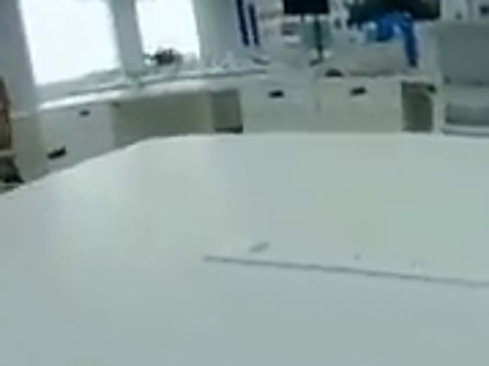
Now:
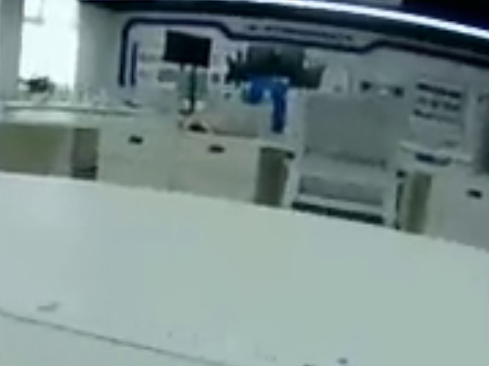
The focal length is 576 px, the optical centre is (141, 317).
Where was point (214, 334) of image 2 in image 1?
[423, 254]
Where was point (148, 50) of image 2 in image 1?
[266, 7]
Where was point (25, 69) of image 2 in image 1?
[149, 45]
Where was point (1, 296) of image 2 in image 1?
[200, 244]
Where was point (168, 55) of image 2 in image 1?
[286, 9]
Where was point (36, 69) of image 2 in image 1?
[160, 43]
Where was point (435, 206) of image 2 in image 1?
out of view
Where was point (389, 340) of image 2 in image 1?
out of view
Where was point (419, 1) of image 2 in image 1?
out of view
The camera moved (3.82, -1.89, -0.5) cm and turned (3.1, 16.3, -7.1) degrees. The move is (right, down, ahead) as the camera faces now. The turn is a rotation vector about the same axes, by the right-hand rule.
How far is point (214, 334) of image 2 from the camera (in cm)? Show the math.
In image 1: (423, 254)
Lens distortion: too large to triangulate
Depth by eye ≈ 43.3 cm
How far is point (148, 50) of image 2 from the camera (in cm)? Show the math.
In image 1: (266, 7)
Lens distortion: too large to triangulate
Depth by eye ≈ 581.7 cm
